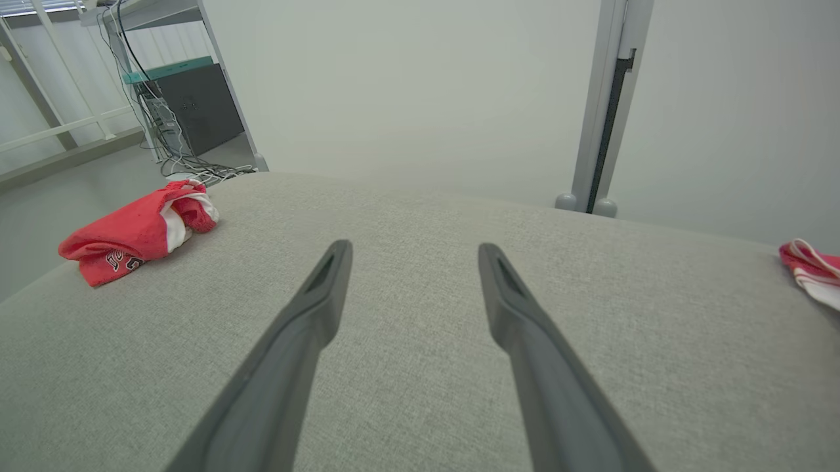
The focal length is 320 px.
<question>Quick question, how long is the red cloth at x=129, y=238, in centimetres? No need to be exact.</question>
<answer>~16 centimetres</answer>
